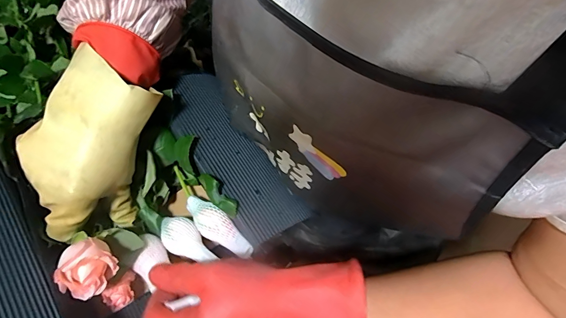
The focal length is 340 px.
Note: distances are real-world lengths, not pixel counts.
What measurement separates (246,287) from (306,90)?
6.09 inches

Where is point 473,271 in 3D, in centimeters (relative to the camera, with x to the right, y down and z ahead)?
(15.1, 8.9, 26.7)

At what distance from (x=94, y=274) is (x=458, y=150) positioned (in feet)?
0.905

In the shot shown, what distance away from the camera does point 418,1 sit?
0.521 ft

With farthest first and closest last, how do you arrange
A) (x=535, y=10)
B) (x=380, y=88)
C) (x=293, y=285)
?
(x=293, y=285) → (x=380, y=88) → (x=535, y=10)

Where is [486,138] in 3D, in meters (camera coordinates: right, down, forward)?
(0.099, -0.010, 0.165)

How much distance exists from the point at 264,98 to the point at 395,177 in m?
0.105

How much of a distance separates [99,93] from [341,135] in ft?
0.662

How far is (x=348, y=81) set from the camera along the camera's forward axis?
0.580ft

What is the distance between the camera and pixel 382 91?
169 mm

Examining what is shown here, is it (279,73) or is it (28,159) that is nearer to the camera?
(279,73)

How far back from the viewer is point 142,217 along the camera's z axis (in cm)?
32.8

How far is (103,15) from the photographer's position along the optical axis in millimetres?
292

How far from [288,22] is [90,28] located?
204mm

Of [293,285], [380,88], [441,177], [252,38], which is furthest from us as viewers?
[293,285]

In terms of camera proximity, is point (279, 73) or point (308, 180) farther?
point (308, 180)

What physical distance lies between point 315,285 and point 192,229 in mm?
132

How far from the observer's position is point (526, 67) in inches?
5.59

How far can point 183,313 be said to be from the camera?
26.1cm

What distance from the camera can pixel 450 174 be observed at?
0.634 feet

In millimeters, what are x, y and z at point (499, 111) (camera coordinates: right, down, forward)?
(98, -22, 154)

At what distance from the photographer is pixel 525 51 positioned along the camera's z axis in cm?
14.0

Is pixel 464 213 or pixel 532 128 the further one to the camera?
pixel 464 213
